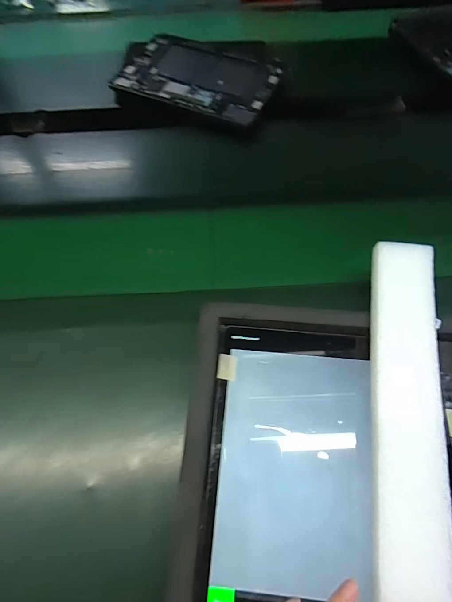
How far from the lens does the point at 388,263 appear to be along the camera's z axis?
13.29 inches

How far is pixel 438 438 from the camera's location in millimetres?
274

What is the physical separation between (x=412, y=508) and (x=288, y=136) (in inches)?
24.43

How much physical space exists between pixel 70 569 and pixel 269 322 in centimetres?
28.0

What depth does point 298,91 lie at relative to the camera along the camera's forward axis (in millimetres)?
622

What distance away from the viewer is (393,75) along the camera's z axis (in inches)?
22.59

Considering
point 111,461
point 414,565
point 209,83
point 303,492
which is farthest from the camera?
point 209,83

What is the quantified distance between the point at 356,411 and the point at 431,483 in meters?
0.074

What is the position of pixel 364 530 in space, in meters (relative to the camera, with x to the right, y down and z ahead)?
(0.110, 0.183, 0.274)

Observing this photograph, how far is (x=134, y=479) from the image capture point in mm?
320

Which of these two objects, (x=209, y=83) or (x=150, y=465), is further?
(x=209, y=83)

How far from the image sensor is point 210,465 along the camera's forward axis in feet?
0.999

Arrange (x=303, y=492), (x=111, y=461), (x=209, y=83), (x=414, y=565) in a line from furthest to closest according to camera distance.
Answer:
(x=209, y=83), (x=111, y=461), (x=303, y=492), (x=414, y=565)

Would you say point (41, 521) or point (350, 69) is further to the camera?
point (350, 69)

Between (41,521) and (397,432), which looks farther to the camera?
(41,521)

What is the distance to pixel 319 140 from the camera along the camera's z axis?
0.650 m

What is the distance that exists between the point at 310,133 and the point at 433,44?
0.229 m

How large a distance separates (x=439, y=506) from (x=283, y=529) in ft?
0.397

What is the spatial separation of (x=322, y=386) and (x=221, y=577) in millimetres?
177

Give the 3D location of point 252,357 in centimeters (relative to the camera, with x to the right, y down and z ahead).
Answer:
(2.6, 5.7, 34.5)

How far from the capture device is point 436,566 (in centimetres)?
23.9

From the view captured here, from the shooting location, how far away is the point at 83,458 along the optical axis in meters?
0.330

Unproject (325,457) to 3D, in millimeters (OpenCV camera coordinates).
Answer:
(89, 139, 305)
